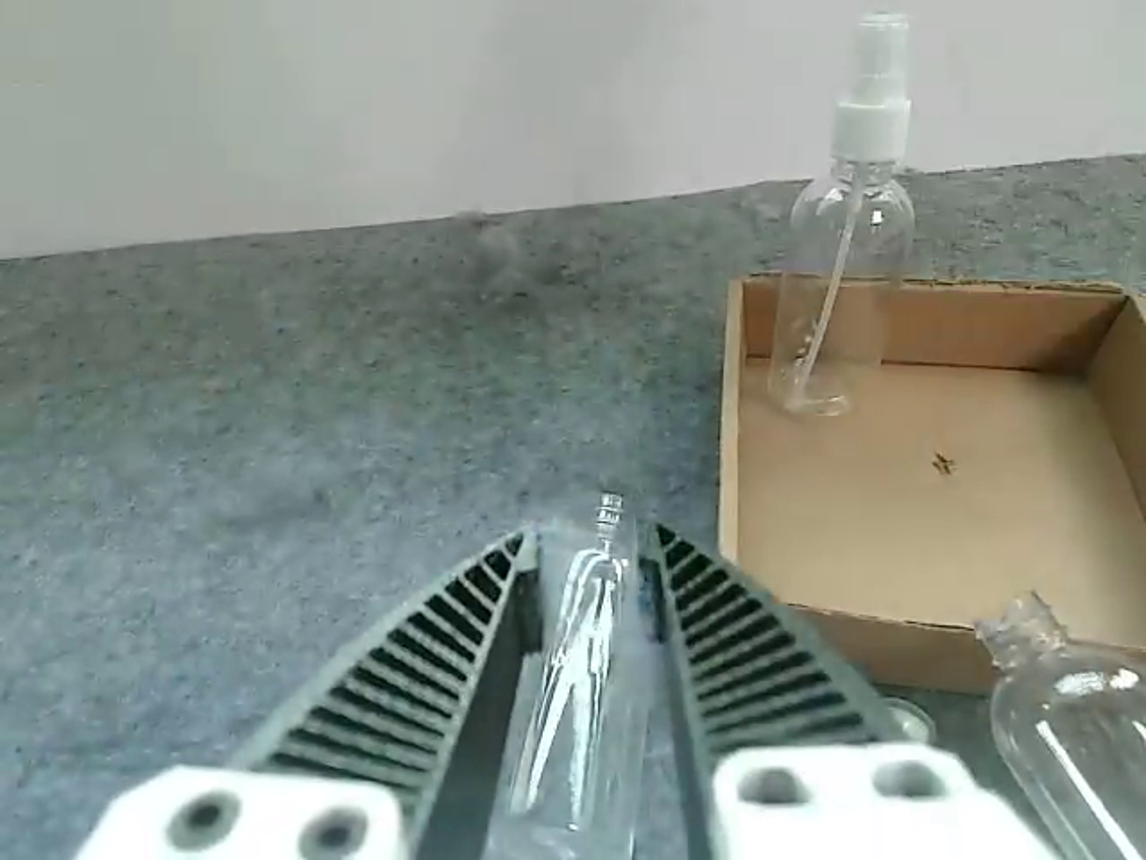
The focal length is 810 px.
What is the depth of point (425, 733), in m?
0.09
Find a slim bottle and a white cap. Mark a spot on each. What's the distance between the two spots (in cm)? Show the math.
Slim bottle: pixel (853, 219), depth: about 26.8 cm
White cap: pixel (872, 115), depth: about 24.5 cm
Offset across the image: about 2.5 cm
Depth offset = 26.8 - 24.5 = 2.3 cm
Distance = sqrt(offset across the image^2 + depth offset^2) = sqrt(2.5^2 + 2.3^2) = 3.4 cm
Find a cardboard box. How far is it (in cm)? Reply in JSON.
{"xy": [980, 479], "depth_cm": 29.8}
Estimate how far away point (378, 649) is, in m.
0.10
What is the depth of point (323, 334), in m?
0.38
